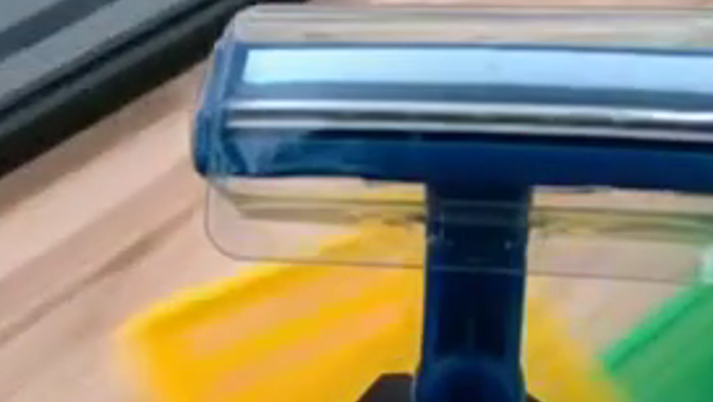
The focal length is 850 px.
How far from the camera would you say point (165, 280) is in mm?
315

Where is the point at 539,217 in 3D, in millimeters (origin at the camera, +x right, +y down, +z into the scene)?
(14, 1, 63)

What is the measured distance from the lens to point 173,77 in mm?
381

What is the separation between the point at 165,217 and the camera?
1.094 ft

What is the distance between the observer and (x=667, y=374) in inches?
10.90

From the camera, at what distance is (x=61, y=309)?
306mm

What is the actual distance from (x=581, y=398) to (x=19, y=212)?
0.23 m

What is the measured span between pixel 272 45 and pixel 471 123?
1.6cm

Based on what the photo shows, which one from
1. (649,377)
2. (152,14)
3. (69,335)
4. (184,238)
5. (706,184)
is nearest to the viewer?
(706,184)

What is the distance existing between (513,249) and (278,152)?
0.02 metres

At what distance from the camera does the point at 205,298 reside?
0.25m

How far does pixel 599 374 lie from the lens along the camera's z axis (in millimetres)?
234

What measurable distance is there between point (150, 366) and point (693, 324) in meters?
0.17

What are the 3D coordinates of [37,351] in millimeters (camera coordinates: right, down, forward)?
(-112, 53, 295)

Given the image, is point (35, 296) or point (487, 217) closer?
point (487, 217)

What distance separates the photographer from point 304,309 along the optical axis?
0.889 ft

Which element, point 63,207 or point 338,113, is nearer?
point 338,113

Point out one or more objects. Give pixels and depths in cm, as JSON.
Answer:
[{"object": "blue razor", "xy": [487, 131], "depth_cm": 5.8}]
